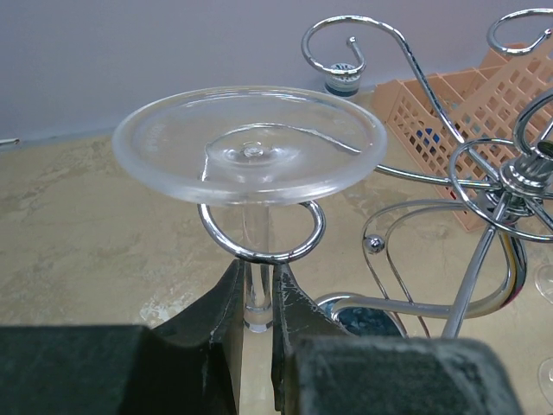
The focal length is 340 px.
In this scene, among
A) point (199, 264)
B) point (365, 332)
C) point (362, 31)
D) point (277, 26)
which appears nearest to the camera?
point (365, 332)

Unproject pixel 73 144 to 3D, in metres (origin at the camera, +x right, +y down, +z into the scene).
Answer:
(-0.354, -0.112, 0.567)

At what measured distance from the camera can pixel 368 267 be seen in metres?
0.47

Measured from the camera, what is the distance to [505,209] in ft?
0.46

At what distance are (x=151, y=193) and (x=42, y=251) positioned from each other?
6.40 inches

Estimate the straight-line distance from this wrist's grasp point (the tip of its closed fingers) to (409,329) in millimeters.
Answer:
343

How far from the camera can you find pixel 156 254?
0.46 meters

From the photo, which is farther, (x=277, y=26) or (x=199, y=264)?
(x=277, y=26)

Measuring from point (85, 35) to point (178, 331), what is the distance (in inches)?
22.37

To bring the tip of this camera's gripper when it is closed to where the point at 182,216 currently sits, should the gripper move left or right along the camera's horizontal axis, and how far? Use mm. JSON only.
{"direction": "left", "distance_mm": 136}

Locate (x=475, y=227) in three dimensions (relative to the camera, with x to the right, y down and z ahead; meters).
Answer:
(0.294, 0.026, 0.502)

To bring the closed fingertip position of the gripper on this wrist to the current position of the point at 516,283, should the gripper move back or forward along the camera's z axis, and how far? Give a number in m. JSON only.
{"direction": "forward", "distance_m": 0.022}

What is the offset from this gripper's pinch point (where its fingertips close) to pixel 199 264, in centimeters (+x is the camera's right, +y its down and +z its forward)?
(-10.2, 4.8, 30.5)

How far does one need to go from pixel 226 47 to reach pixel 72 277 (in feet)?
1.41

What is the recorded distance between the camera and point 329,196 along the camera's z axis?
20.91 inches

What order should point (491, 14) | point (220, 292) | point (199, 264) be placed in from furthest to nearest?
point (491, 14) → point (199, 264) → point (220, 292)

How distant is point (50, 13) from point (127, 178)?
0.796 ft

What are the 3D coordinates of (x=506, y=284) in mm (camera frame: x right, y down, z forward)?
(118, 38, 174)

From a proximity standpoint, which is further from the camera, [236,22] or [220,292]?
[236,22]

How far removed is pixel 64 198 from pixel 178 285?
0.24m

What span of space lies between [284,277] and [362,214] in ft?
1.37

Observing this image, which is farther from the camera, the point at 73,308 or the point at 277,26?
the point at 277,26

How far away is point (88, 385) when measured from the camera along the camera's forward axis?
0.101 feet

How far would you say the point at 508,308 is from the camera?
1.448 feet

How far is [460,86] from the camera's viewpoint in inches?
24.22

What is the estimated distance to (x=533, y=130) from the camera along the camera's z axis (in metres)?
0.37

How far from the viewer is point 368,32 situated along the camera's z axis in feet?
2.06
